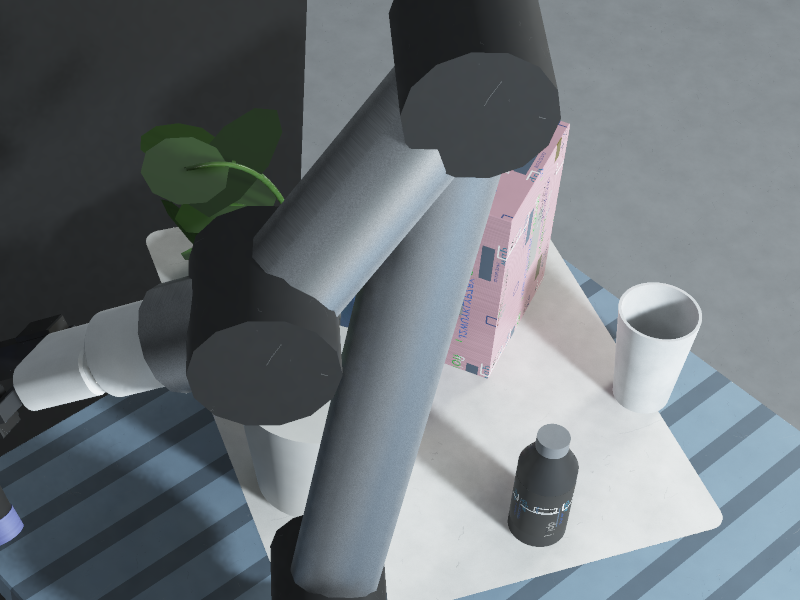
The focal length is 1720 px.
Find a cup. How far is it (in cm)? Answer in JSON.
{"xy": [647, 357], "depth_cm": 164.1}
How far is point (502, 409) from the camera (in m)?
1.699
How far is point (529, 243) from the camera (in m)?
1.695
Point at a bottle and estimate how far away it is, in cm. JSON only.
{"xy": [543, 488], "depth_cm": 152.2}
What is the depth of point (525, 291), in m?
1.761
